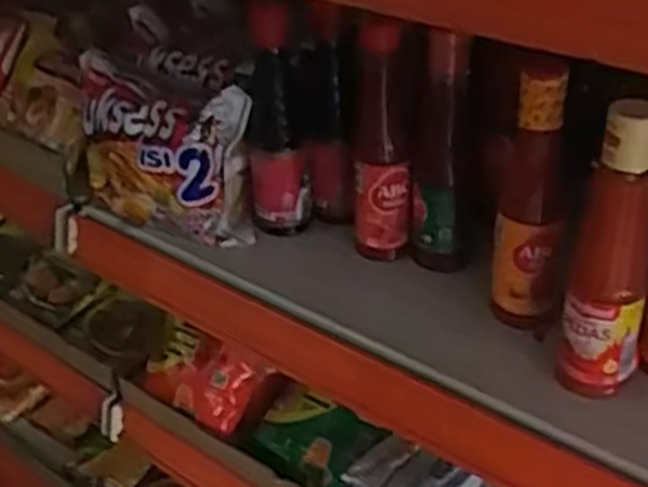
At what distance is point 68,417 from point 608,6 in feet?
3.143

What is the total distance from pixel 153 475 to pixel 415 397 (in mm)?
588

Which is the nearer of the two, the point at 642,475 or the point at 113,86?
the point at 642,475

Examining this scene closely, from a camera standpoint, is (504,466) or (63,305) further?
(63,305)

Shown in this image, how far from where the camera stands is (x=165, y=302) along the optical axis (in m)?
0.624

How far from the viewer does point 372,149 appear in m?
0.574

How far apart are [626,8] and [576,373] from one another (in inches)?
9.09

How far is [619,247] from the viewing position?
1.769 ft

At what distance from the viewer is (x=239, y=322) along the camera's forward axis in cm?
57.8

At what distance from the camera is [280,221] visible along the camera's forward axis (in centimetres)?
62.6

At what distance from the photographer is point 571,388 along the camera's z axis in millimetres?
490

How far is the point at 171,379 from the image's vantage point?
0.758 m

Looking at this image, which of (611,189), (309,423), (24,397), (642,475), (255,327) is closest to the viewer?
(642,475)

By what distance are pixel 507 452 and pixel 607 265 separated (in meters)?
0.149

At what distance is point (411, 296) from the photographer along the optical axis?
58.0 centimetres

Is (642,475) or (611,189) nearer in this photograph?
(642,475)

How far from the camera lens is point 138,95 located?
0.621 metres

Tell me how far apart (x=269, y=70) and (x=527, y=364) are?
0.802 ft

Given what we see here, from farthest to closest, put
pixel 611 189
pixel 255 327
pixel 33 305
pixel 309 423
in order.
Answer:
pixel 33 305 > pixel 309 423 > pixel 255 327 > pixel 611 189

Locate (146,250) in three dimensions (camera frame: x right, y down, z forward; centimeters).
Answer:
(-12.7, 0.5, 64.1)

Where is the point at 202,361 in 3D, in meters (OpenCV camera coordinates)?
(-0.101, 0.098, 0.744)

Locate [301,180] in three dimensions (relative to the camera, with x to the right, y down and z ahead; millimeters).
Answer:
(-15, -44, 625)

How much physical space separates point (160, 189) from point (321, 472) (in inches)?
9.76
